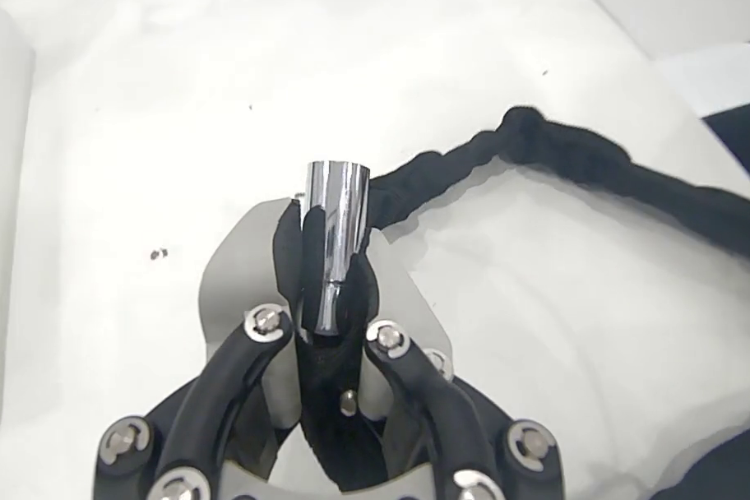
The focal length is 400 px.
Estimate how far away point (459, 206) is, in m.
0.187
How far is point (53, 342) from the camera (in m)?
0.185
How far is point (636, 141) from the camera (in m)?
0.191
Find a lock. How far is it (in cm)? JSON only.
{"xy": [340, 201], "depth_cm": 11.8}
